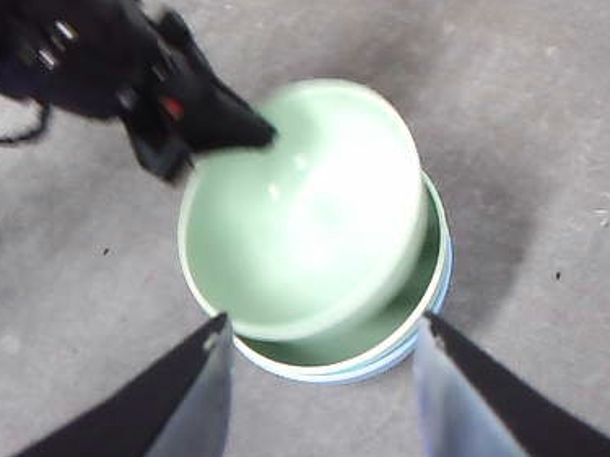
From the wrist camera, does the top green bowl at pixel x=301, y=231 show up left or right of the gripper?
Left.
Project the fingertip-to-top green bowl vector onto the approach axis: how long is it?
23.5 centimetres.
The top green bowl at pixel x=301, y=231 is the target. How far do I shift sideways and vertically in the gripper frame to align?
Left 1.3 centimetres; down 8.7 centimetres.
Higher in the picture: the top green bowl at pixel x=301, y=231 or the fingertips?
The top green bowl at pixel x=301, y=231.
